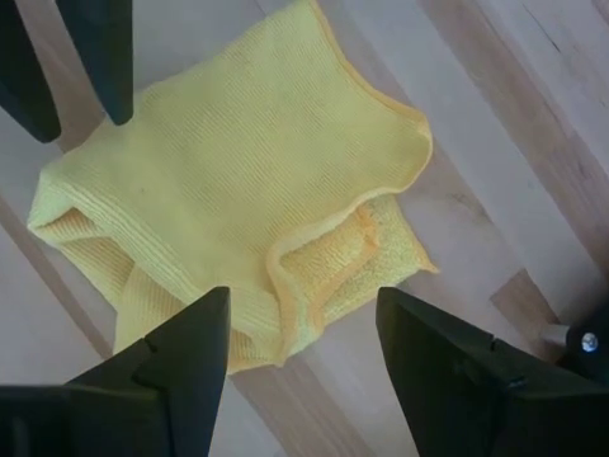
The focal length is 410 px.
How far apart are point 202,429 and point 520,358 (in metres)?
0.058

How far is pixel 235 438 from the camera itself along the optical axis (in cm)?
21.0

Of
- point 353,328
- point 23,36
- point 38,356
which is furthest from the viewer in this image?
point 353,328

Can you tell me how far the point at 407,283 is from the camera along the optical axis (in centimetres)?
24.2

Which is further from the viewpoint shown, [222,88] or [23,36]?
[222,88]

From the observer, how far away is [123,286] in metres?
0.191

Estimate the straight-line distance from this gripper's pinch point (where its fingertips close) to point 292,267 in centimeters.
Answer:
9.4

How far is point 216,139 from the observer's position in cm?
21.3

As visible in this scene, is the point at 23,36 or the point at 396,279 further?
the point at 396,279

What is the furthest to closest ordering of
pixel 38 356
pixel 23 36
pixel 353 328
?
pixel 353 328, pixel 38 356, pixel 23 36

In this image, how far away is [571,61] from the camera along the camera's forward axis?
28.4 centimetres

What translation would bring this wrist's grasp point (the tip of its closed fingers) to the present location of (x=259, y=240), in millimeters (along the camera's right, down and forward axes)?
(-23, -13, 91)

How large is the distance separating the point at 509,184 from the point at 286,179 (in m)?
0.143

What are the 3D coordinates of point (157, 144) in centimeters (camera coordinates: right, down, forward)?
(-7.2, -4.1, 19.6)

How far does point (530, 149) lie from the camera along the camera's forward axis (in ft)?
0.887

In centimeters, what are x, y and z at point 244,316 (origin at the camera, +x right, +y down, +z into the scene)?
(-2.4, 3.5, 16.1)

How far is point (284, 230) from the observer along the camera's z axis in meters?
0.207

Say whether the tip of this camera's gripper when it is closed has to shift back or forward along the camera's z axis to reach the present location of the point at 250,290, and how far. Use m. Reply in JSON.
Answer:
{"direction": "forward", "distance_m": 0.061}

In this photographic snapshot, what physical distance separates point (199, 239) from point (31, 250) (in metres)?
0.087

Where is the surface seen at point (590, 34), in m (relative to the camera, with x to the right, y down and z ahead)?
(0.188, -0.128, 0.290)

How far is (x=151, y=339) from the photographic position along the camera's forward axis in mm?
70

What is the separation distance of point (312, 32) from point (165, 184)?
0.118 meters

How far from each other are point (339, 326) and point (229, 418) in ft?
0.248

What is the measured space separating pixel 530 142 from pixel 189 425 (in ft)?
0.895

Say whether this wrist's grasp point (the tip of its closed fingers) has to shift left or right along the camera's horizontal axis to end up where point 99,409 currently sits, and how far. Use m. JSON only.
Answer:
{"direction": "left", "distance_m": 0.020}

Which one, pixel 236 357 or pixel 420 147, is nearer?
pixel 236 357

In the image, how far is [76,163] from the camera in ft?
0.530
